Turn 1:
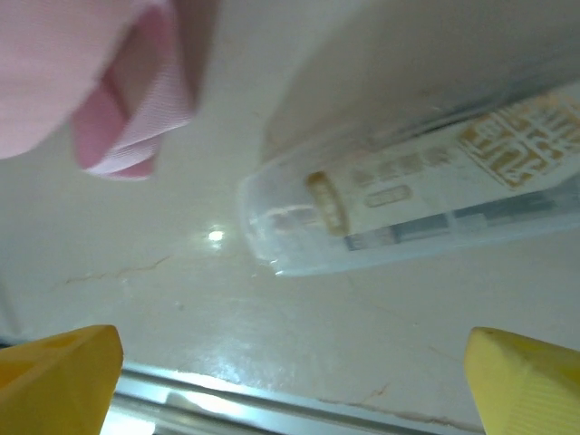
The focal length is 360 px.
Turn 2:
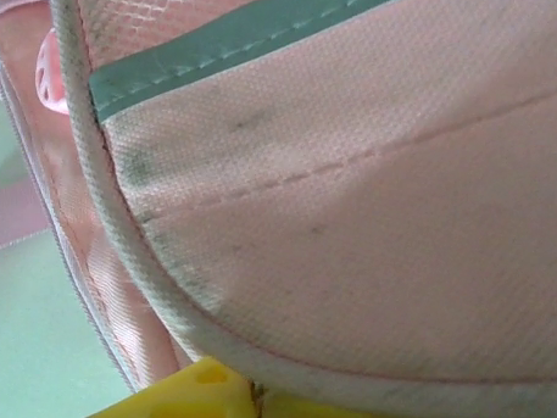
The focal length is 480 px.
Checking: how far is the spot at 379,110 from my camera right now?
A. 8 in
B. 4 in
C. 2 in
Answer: B
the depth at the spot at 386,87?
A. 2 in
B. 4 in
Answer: B
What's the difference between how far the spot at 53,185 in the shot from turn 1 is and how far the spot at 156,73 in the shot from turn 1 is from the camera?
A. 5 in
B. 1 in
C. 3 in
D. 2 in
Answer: D
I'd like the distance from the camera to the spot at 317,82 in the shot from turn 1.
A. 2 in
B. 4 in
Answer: B
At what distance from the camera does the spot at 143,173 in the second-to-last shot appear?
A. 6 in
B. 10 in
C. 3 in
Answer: A
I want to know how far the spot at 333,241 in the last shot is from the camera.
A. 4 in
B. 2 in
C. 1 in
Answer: A
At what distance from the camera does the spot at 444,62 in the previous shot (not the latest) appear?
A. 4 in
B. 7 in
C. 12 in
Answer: A
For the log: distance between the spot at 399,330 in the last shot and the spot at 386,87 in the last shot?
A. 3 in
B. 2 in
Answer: B
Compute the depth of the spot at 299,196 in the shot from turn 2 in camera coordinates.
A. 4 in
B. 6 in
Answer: A
